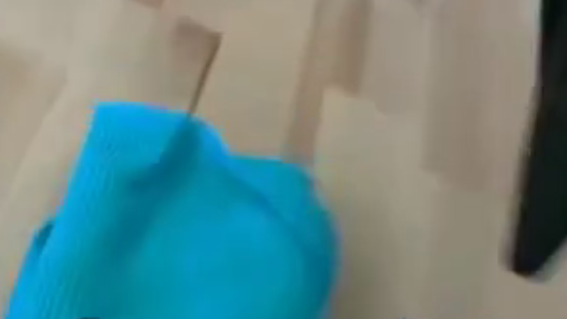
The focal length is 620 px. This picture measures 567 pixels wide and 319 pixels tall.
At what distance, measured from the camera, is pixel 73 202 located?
5.68 inches

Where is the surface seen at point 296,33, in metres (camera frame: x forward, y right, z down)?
(0.256, 0.004, -0.049)

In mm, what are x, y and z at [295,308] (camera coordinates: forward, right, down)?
(165, 3, 40)

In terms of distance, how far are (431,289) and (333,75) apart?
0.089 meters

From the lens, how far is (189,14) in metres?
0.238

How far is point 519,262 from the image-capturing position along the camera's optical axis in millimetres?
126

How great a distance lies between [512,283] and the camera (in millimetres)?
232

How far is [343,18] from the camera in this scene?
27.2 cm

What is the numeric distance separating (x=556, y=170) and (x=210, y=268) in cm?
8.1

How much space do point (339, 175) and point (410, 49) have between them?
0.081 m

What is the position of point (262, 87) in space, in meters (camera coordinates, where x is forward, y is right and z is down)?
(0.233, -0.009, -0.026)

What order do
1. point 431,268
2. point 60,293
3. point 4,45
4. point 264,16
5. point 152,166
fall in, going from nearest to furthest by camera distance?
1. point 60,293
2. point 152,166
3. point 4,45
4. point 431,268
5. point 264,16

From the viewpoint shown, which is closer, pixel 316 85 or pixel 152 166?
pixel 152 166

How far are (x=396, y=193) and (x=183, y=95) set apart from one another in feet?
0.276

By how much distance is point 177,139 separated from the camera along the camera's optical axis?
16.1 centimetres

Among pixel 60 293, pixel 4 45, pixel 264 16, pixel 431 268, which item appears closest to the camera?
pixel 60 293

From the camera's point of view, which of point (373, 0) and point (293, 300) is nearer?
point (293, 300)

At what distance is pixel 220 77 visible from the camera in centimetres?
22.7

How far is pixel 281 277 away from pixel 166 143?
4.7cm

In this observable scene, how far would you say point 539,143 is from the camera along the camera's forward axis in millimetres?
134

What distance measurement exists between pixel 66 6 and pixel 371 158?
0.122m

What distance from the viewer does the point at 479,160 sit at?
26.0 cm

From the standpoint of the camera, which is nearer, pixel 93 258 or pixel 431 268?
pixel 93 258
